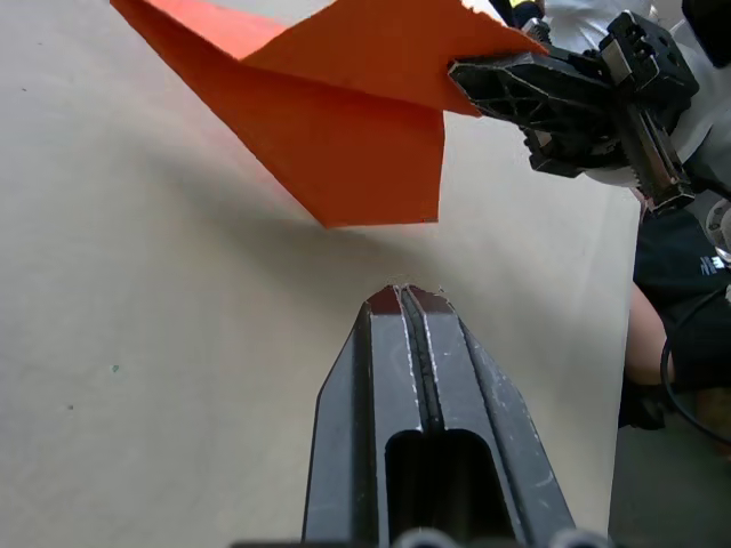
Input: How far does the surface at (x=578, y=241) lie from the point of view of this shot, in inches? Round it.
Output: Roughly 14 in from the viewpoint.
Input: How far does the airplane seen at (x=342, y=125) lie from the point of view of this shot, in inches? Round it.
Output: Roughly 6 in from the viewpoint.
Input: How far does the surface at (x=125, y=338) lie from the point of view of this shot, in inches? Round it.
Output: Roughly 4 in from the viewpoint.
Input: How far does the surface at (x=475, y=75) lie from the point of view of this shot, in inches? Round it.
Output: Roughly 6 in from the viewpoint.
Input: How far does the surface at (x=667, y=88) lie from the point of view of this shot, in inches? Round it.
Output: Roughly 7 in from the viewpoint.
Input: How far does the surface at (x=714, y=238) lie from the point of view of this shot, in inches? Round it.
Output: Roughly 10 in from the viewpoint.
